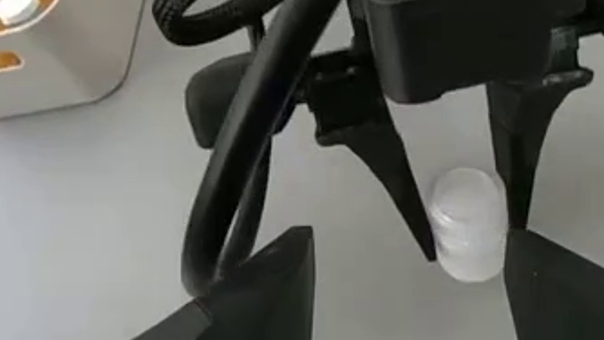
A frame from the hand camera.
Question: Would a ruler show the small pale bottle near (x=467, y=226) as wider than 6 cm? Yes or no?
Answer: No

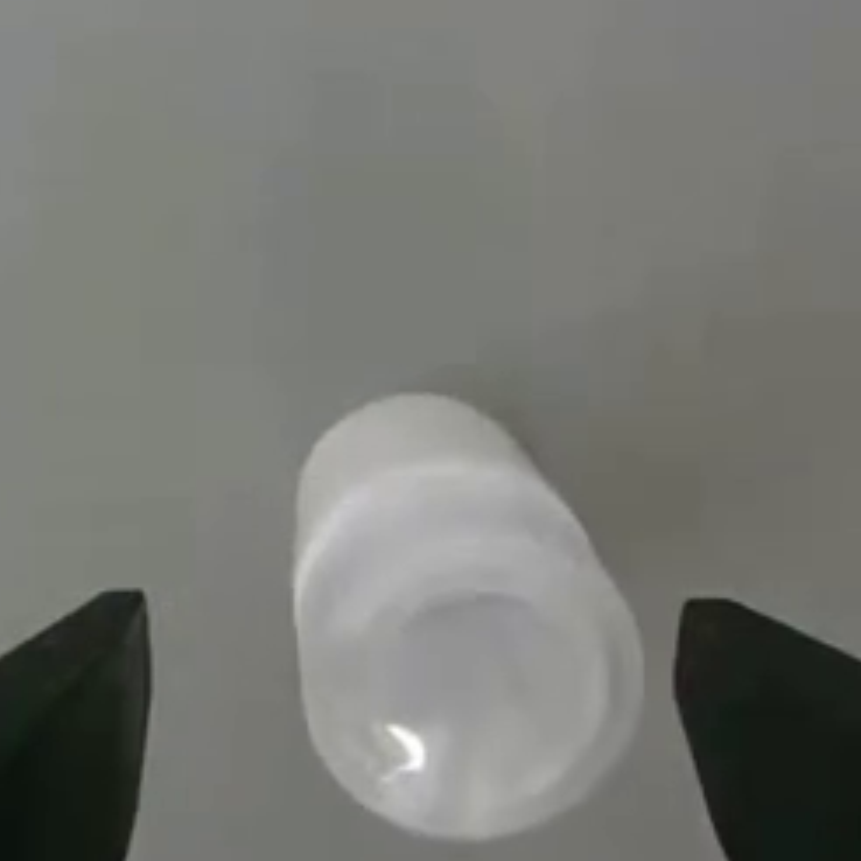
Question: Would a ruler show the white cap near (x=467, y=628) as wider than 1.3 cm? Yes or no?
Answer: Yes

